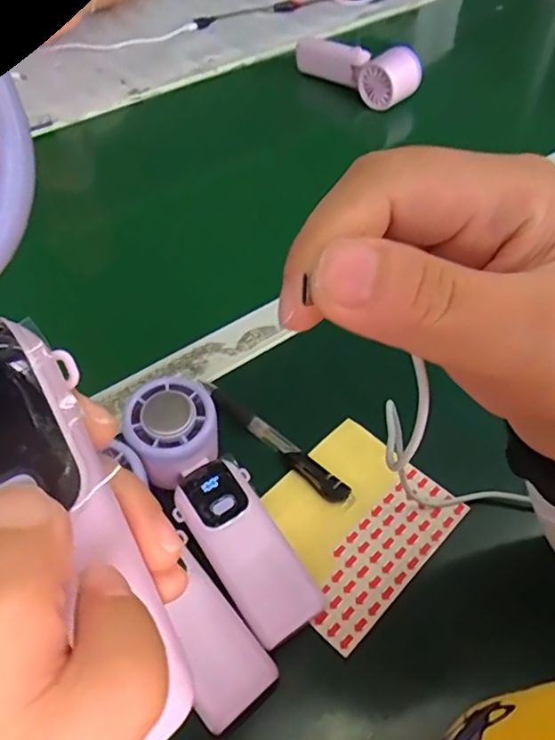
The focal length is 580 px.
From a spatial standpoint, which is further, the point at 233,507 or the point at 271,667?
the point at 233,507

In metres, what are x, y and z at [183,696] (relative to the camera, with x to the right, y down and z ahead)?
(-0.024, 0.082, 0.146)

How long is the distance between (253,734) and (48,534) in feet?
1.160

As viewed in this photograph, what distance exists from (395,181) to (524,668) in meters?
0.368

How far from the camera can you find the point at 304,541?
352 mm

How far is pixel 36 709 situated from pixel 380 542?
0.290 meters

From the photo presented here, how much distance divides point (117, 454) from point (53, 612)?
245 millimetres

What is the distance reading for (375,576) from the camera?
0.338 meters

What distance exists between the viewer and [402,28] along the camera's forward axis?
105.5cm

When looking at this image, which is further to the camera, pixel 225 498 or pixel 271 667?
pixel 225 498

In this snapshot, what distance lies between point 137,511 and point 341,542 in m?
0.237

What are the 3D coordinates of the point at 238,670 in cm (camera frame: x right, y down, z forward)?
(-2.0, 15.1, 29.2)

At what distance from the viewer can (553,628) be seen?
0.365m

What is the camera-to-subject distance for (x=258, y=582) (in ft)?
1.044

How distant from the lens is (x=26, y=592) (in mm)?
89

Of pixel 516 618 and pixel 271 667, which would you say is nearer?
pixel 271 667

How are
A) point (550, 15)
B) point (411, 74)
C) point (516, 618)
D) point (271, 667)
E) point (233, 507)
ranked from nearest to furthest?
point (271, 667) < point (233, 507) < point (516, 618) < point (411, 74) < point (550, 15)

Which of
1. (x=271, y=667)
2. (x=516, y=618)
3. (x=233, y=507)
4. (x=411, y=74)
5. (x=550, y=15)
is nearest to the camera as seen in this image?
(x=271, y=667)

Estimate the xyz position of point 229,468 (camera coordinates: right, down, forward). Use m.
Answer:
(-0.029, 0.059, 0.348)

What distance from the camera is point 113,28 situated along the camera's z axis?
35.15 inches

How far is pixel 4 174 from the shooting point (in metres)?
0.089

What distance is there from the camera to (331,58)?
729 millimetres

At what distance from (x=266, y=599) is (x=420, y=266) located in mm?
245
